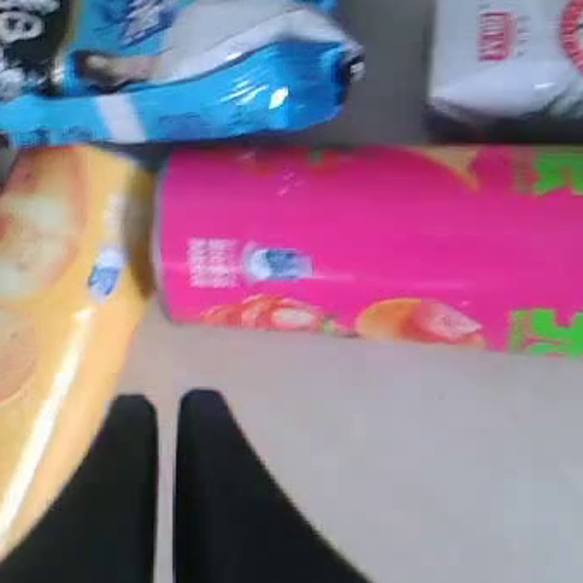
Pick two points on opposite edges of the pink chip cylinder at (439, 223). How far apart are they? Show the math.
Physical size ≈ 6.4 cm
Edges: (438, 343), (440, 148)
Size in the image = √((440 - 438)² + (343 - 148)²) = 195 px
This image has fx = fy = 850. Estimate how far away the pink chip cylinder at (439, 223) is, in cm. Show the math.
Depth = focal length × physical size / size in the image = 850 × 6.4 / 195 = 27.9 cm
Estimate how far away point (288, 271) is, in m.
0.276
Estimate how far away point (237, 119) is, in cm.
28.0
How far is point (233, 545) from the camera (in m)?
0.078
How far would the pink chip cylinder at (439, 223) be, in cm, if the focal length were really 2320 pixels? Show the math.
Depth = focal length × physical size / size in the image = 2320 × 6.4 / 195 = 76.1 cm
